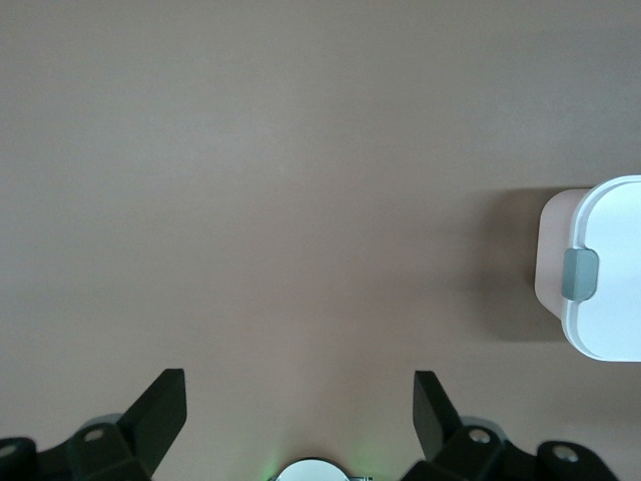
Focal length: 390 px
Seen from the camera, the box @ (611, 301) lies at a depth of 48.0cm.
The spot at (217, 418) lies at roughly 70.8cm from the camera.
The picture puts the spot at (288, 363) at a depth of 68.3cm.
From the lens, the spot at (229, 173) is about 62.7cm away.
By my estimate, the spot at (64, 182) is 64.0cm from the camera.
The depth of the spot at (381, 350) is 67.2cm.
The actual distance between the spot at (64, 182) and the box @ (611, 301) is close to 82.4cm.
